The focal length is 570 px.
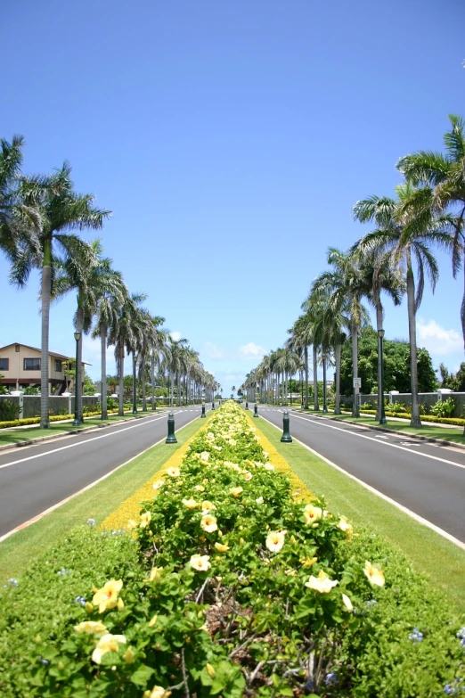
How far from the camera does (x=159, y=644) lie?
258 cm

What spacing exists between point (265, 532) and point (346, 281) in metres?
37.1

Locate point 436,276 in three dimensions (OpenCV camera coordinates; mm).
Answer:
(10154, -3600, 28500)

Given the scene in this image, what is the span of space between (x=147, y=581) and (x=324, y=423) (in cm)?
3306

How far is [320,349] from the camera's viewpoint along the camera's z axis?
56375 mm

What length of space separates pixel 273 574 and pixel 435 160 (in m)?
22.5

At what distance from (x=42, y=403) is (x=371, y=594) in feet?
95.2

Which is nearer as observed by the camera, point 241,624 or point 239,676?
point 239,676

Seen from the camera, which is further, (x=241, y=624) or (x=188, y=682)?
(x=241, y=624)

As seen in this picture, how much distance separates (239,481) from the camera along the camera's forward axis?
19.5 ft

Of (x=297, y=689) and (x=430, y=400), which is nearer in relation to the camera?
(x=297, y=689)

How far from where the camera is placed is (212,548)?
14.9 feet

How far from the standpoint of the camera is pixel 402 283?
102 feet

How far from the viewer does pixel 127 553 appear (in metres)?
4.59

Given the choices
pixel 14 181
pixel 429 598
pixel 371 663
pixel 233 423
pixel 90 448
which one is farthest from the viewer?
pixel 14 181

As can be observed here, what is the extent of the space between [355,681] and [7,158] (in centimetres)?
2684

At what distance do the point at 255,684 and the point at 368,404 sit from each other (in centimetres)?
5481

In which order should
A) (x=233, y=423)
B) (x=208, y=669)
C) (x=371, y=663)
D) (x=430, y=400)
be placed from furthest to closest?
(x=430, y=400) > (x=233, y=423) > (x=371, y=663) > (x=208, y=669)

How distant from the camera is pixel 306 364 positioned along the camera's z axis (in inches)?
2499

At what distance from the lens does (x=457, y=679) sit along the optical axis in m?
2.78

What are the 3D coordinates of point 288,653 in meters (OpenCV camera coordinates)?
(0.30, 1.65, 3.10)

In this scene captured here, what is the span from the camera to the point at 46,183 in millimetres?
30266

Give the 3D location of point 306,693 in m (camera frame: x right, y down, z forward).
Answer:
(0.41, 1.89, 3.14)
